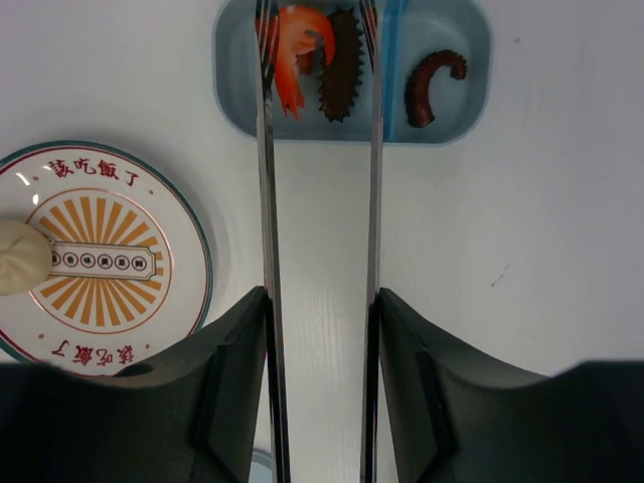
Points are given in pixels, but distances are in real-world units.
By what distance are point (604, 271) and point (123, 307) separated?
416mm

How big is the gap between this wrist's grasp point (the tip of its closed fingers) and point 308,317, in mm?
200

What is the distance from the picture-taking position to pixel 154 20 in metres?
0.290

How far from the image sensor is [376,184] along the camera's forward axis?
0.319 meters

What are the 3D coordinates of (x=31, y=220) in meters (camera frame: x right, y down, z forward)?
(-0.235, -0.020, 0.310)

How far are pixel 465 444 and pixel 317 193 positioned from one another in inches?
10.72

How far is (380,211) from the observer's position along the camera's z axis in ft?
1.063

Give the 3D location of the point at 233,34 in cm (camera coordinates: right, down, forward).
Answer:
(-6.7, -15.4, 28.5)

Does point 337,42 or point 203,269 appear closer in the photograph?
point 337,42

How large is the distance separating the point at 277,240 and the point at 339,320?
8.9cm

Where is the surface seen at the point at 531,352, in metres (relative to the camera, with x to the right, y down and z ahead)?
(0.187, 0.097, 0.356)

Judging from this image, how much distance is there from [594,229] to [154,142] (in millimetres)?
371

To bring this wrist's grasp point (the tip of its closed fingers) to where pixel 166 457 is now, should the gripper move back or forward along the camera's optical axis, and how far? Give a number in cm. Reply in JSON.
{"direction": "back", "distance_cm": 8.9}

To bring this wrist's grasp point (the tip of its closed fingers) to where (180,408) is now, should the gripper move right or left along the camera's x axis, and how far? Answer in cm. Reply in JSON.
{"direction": "left", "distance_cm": 2.0}

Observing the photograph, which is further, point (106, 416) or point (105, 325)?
point (105, 325)

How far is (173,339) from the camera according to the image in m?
0.329

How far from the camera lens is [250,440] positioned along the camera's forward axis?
111 millimetres

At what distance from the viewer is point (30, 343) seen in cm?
32.5

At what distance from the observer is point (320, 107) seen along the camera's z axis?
0.285 m

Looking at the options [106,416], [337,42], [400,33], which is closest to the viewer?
[106,416]

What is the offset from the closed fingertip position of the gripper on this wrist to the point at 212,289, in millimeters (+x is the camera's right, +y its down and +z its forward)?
(-88, 15, 164)

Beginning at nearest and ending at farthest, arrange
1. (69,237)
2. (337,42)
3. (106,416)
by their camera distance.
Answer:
(106,416) → (337,42) → (69,237)

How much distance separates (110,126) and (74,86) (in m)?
0.038

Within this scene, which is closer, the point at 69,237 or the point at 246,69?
the point at 246,69

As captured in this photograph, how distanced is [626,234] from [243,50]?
1.148 feet

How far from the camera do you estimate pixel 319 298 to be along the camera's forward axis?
34.0 cm

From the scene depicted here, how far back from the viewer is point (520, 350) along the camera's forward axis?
1.165 feet
